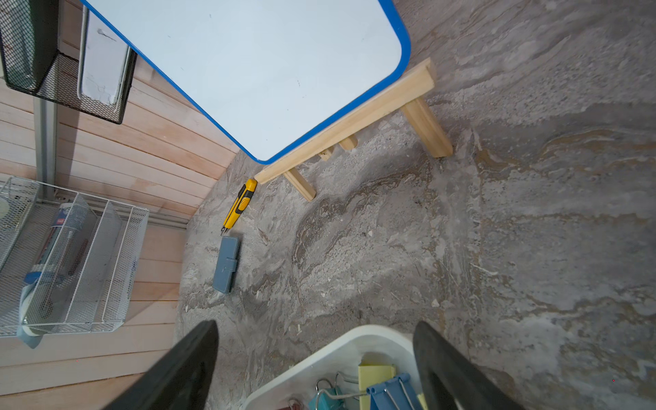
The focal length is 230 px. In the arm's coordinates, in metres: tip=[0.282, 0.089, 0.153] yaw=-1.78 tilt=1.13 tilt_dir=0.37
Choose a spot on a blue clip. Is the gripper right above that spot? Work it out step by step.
Blue clip: at (393, 393)
Spot straight below the gripper: (452, 320)
Gap right in the picture ≈ -0.037 m
Gap up in the picture ≈ -0.047 m
Picture right, in the arm's axes = (cos(yaw), sin(yaw)) = (cos(-1.78), sin(-1.78)) = (-0.208, -0.978)
Picture up, in the arm's axes = (-sin(yaw), cos(yaw)) = (0.978, -0.208)
Move = gap right × picture right + gap up × picture up = -0.037 × (-0.208, -0.978) + (-0.047) × (0.978, -0.208) = (-0.038, 0.046) m
Target = tip + move = (0.282, 0.089) + (-0.038, 0.046) = (0.244, 0.135) m
Length of the move = √((-0.038)² + 0.046²) = 0.060 m
Lined up (within 0.02 m)? 0.060 ≥ 0.02, so no
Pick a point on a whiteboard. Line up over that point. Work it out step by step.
Whiteboard: at (274, 66)
Spot straight below the gripper: (452, 320)
Gap right in the picture ≈ -0.050 m
Gap up in the picture ≈ 0.188 m
Picture right, in the arm's axes = (cos(yaw), sin(yaw)) = (cos(-1.78), sin(-1.78)) = (-0.208, -0.978)
Picture up, in the arm's axes = (-sin(yaw), cos(yaw)) = (0.978, -0.208)
Move = gap right × picture right + gap up × picture up = -0.050 × (-0.208, -0.978) + 0.188 × (0.978, -0.208) = (0.194, 0.010) m
Target = tip + move = (0.282, 0.089) + (0.194, 0.010) = (0.476, 0.099) m
Length of the move = √(0.194² + 0.010²) = 0.194 m
Lined up already (within 0.02 m)? 0.194 ≥ 0.02, so no
